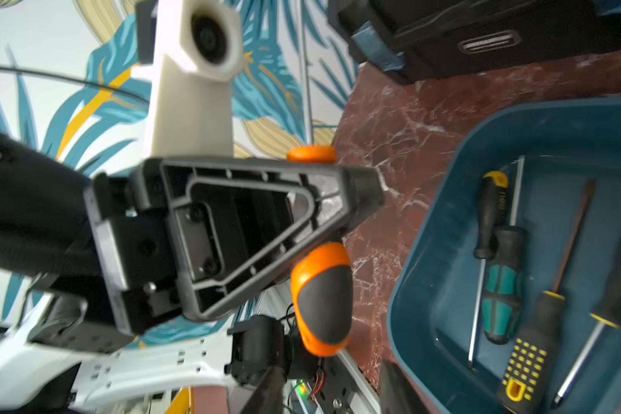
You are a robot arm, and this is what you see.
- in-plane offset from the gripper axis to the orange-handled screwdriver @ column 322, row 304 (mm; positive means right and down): (-3, -21)
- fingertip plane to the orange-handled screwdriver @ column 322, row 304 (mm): 12
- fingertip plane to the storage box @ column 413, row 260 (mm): 169
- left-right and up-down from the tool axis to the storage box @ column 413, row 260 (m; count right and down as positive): (+0.087, +0.063)
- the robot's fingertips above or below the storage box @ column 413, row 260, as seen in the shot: below
